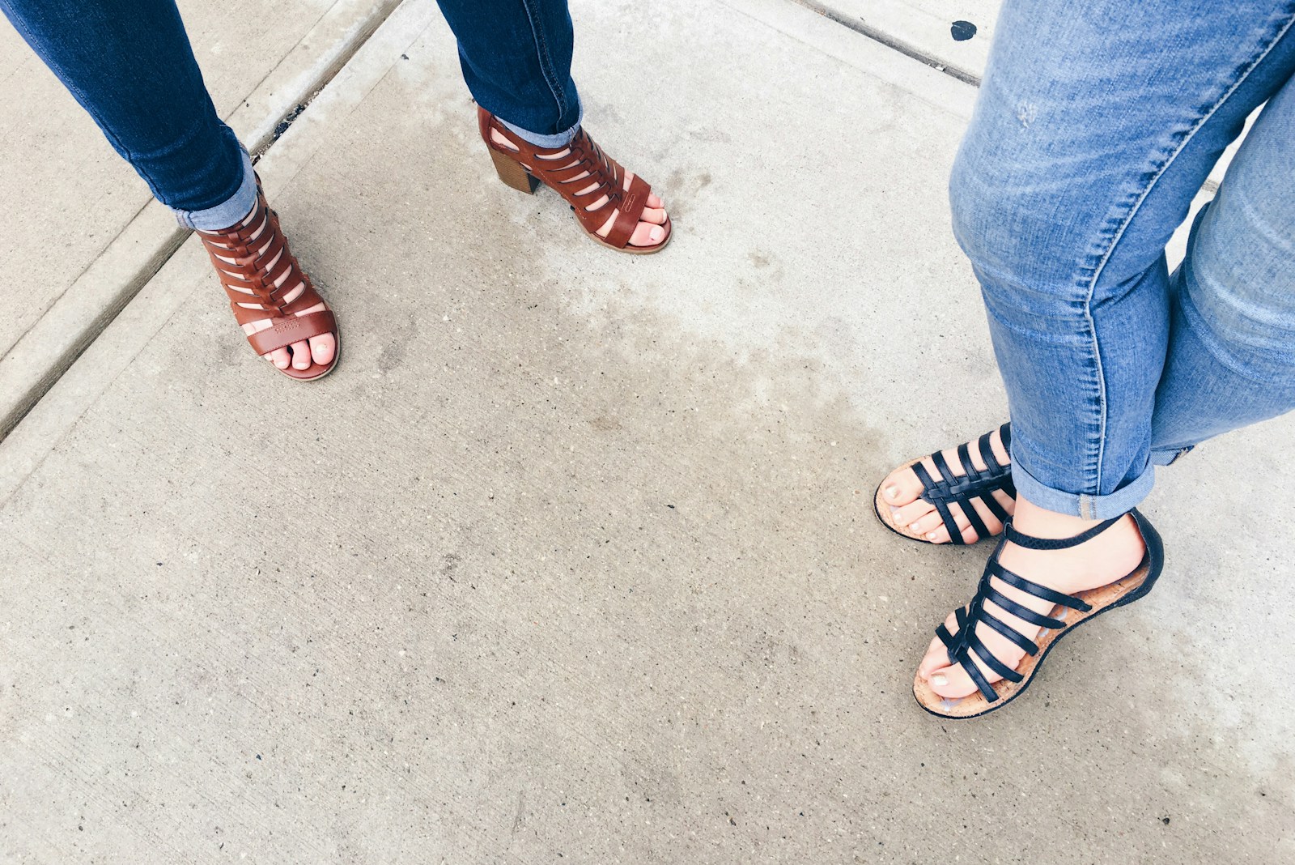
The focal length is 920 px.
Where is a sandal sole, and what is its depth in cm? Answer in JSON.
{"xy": [1050, 639], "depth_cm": 74.5}
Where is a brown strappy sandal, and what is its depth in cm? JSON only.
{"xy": [262, 291], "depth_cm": 88.7}
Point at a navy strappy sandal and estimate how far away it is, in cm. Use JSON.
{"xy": [1048, 624], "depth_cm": 73.0}
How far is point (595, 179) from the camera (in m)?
0.907
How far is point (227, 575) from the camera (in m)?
0.837
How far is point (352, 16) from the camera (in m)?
1.084
